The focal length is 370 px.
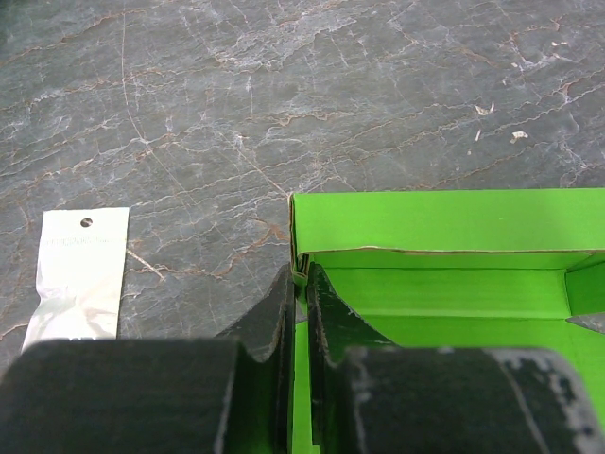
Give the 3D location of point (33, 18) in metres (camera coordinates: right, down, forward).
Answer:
(-0.200, -0.152, 0.267)

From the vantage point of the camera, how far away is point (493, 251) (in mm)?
103

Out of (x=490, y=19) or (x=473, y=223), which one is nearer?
(x=473, y=223)

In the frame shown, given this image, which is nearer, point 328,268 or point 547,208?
point 547,208

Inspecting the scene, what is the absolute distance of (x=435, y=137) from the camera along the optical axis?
21.1 cm

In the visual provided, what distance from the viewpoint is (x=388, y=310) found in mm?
175

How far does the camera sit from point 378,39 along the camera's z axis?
240 millimetres

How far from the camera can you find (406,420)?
3.2 centimetres

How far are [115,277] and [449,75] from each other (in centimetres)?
22.4

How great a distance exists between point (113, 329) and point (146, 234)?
0.051 m

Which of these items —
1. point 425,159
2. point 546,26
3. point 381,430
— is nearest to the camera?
point 381,430

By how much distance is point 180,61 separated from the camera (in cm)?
24.4

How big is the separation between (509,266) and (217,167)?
161 millimetres

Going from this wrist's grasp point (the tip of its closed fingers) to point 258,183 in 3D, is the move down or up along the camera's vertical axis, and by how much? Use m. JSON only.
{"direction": "up", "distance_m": 0.044}

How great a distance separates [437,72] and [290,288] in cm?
17.7

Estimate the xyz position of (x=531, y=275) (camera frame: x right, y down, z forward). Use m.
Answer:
(0.107, 0.023, 0.176)

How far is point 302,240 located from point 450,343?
0.103m

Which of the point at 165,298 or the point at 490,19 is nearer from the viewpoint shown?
the point at 165,298

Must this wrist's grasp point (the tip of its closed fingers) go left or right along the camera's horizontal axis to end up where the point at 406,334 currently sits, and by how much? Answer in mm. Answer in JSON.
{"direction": "right", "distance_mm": 48}

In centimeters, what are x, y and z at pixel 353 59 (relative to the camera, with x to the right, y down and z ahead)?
(2.8, -10.7, 23.5)

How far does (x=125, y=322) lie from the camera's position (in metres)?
0.184

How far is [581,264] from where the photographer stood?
16.4 cm

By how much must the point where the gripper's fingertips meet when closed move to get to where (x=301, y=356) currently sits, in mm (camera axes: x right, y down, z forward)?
(-1, 39, 20)

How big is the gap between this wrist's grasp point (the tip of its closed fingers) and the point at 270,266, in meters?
0.044

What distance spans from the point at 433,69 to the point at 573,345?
169 mm

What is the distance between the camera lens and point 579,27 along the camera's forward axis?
0.233 metres

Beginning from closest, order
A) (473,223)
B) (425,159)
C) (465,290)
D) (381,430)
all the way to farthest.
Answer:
1. (381,430)
2. (473,223)
3. (465,290)
4. (425,159)
